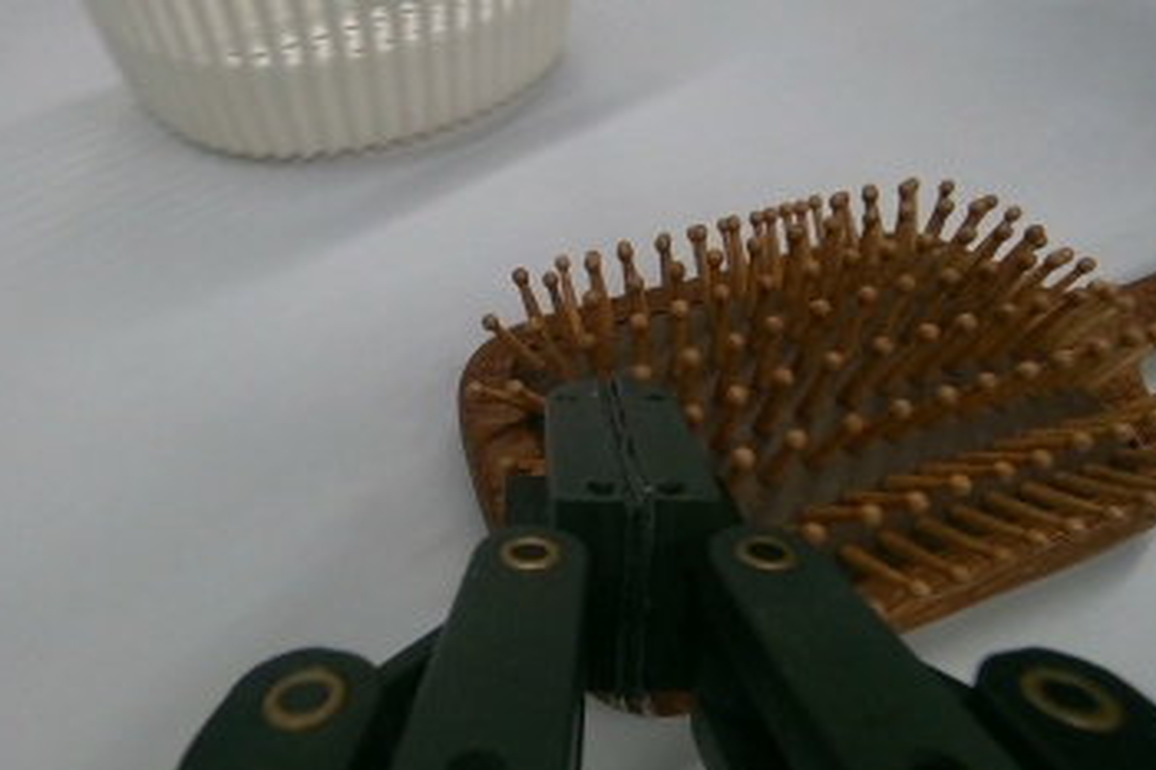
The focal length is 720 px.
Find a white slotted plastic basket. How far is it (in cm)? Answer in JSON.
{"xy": [282, 77], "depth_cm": 18.4}
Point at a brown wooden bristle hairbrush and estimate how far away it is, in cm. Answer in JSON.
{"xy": [893, 358], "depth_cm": 13.5}
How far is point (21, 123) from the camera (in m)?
0.222
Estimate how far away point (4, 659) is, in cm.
11.9
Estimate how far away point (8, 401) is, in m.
0.153
